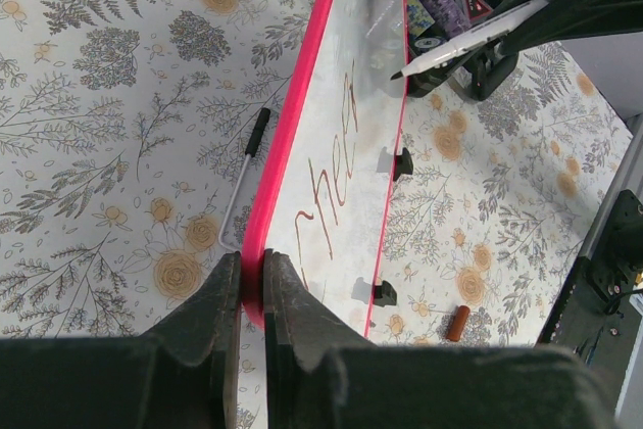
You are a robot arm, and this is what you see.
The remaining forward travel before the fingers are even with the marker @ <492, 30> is 5 inches.
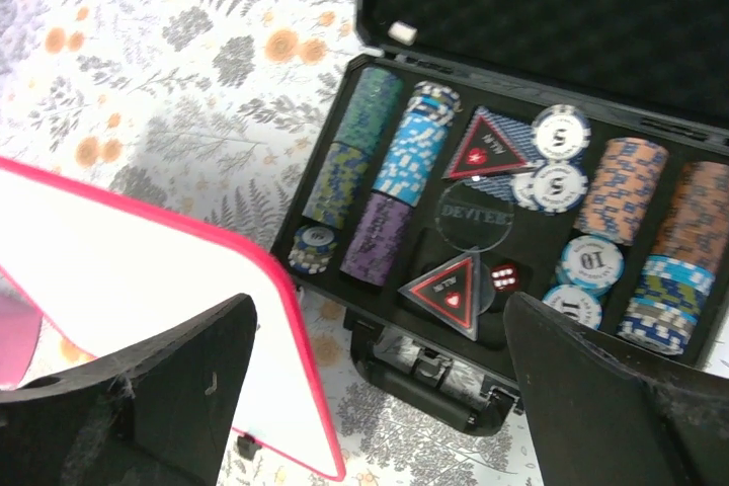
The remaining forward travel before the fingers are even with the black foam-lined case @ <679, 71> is 8 inches.
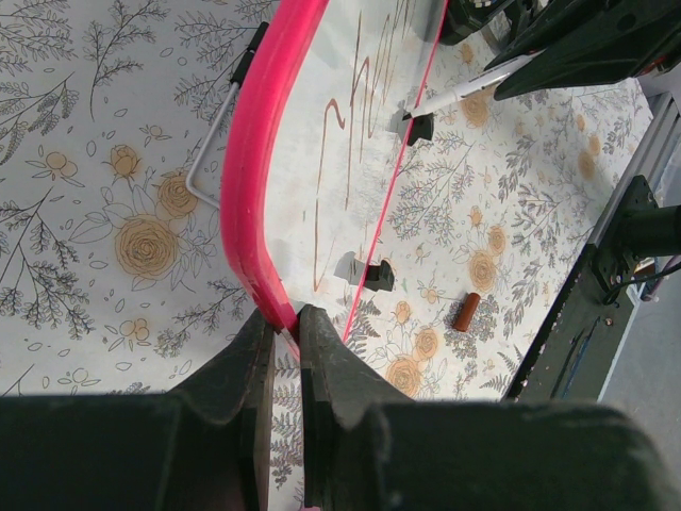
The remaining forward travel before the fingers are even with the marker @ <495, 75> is 7 inches.
